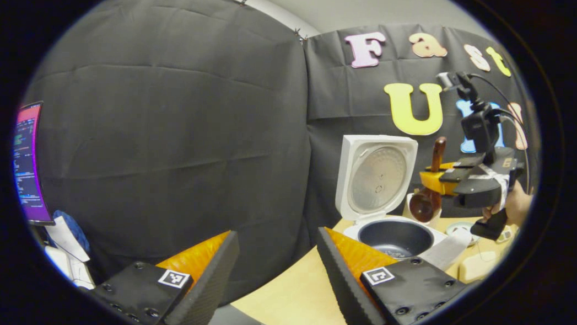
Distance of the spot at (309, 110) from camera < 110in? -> Yes.
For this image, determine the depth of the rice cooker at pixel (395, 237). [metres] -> Around 0.445m.
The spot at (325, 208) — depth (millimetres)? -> Around 1117mm.
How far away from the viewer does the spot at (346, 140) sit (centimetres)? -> Around 40.3cm.
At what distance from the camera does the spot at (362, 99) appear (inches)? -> Around 36.8in.
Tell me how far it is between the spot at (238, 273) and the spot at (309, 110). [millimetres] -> Around 1254mm.
